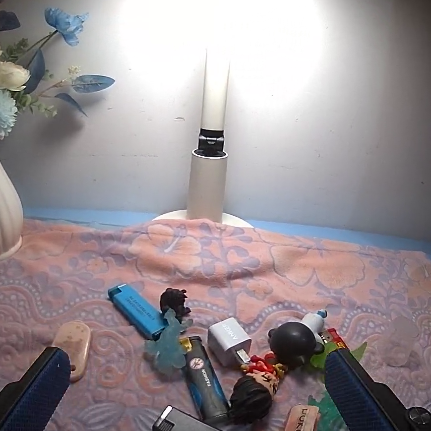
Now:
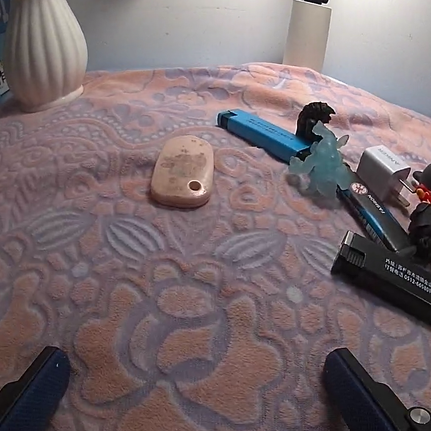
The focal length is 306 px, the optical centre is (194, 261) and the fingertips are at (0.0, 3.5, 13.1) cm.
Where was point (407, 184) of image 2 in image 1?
[242, 355]
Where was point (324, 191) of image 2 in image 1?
[163, 370]
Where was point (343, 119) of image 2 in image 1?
[220, 279]
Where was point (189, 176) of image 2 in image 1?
[70, 359]
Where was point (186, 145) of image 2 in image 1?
[71, 331]
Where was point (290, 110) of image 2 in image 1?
[172, 276]
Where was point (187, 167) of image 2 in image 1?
[69, 352]
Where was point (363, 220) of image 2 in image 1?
[192, 392]
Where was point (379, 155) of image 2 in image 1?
[222, 331]
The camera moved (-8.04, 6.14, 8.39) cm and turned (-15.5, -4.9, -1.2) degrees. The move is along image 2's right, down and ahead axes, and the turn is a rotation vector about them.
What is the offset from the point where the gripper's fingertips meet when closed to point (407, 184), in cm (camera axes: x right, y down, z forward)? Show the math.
Same point in image 1: (242, 355)
Lens distortion: too large to triangulate
Depth by eye ≈ 16.0 cm
Right of the camera ≈ 13.9 cm
Down from the camera ≈ -5.1 cm
From the fingertips = (right, down, depth) − fingertips = (13.9, -5.1, 16.0) − (0.0, 3.5, 13.1) = (13.9, -8.6, 2.9) cm
Is that point where the fingertips would close? no
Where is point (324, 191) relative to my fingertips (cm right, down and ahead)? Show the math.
Same point in image 1: (163, 370)
Lens distortion: too large to triangulate
Depth by eye ≈ 16.4 cm
Right of the camera ≈ 7.5 cm
Down from the camera ≈ -4.1 cm
From the fingertips = (right, down, depth) − fingertips = (7.5, -4.1, 16.4) − (0.0, 3.5, 13.1) = (7.5, -7.6, 3.3) cm
Is that point where the fingertips would close? no
